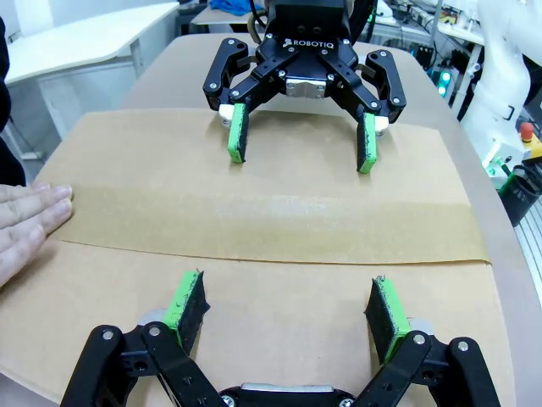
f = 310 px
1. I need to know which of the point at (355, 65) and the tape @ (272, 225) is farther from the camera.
The point at (355, 65)
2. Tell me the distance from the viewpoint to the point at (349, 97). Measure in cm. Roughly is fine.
Approximately 22 centimetres
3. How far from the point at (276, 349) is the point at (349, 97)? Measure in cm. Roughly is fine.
Approximately 18 centimetres
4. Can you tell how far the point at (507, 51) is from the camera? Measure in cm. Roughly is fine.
Approximately 40 centimetres
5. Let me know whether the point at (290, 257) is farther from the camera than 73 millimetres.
Yes
